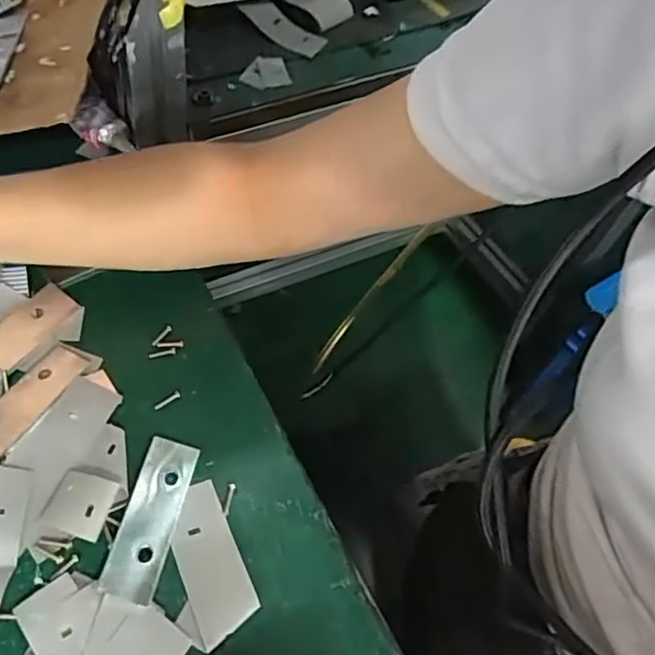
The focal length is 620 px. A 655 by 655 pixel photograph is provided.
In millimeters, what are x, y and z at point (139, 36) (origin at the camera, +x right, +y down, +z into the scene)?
(-118, -179, 374)

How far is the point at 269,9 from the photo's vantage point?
0.503m

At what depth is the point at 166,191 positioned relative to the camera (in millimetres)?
314

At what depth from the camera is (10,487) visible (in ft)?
0.902

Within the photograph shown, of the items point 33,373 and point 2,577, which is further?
point 33,373

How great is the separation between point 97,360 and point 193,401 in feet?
0.197

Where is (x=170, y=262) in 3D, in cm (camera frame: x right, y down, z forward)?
(-9.0, -3.7, 34.2)

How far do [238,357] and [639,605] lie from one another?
222mm

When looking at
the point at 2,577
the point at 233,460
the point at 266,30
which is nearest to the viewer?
the point at 2,577

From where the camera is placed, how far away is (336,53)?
0.515 m

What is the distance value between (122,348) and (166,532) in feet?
0.368

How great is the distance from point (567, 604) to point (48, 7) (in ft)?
1.607

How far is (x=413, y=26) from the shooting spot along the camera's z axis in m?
0.547

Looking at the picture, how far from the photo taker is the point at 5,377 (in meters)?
0.306

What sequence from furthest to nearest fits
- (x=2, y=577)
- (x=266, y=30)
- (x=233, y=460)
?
(x=266, y=30)
(x=233, y=460)
(x=2, y=577)

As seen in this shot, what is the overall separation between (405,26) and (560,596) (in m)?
0.438

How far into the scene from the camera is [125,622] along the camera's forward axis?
0.254 meters

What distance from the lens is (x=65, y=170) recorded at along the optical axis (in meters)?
0.298

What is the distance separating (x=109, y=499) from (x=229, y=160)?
0.185 meters

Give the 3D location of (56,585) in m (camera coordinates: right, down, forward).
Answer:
(-0.122, 0.116, 0.256)

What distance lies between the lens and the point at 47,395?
12.14 inches

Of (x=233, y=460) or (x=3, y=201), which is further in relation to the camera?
(x=233, y=460)
